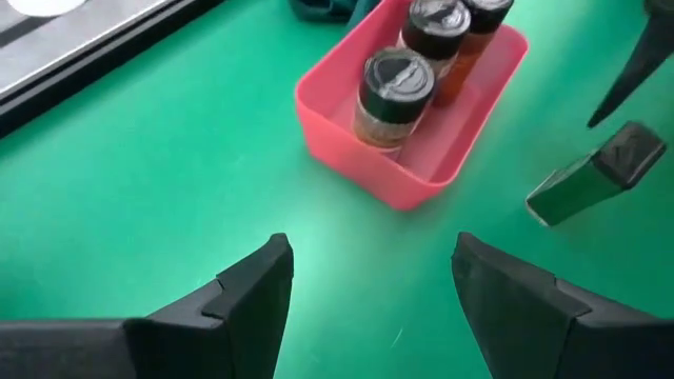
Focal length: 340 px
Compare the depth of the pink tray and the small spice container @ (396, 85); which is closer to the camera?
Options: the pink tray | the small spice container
the small spice container
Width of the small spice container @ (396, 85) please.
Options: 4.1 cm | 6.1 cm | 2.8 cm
4.1 cm
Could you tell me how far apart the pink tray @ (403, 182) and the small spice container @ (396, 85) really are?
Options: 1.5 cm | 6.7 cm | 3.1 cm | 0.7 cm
6.7 cm
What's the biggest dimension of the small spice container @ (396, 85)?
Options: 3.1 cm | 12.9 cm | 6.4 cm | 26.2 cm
6.4 cm
